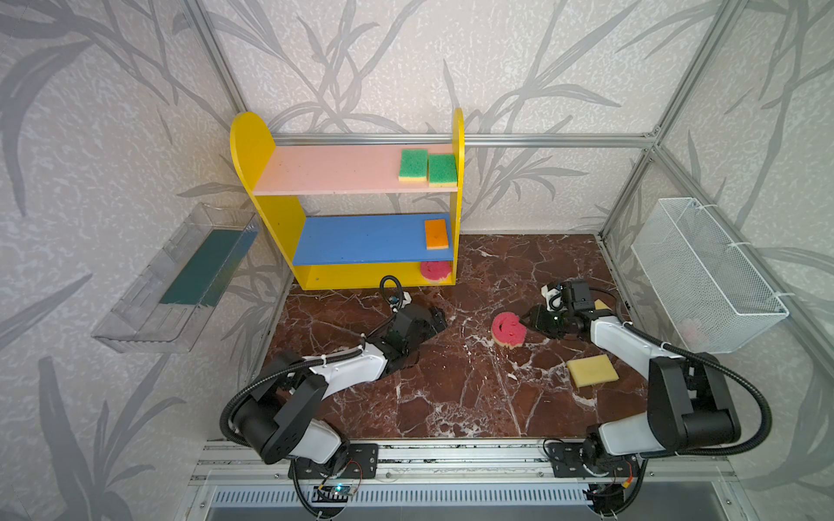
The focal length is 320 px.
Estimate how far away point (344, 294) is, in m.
1.063
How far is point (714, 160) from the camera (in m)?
0.798
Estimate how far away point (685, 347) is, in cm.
73.5
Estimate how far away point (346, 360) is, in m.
0.552
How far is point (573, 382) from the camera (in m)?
0.872
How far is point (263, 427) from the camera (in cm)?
43.7
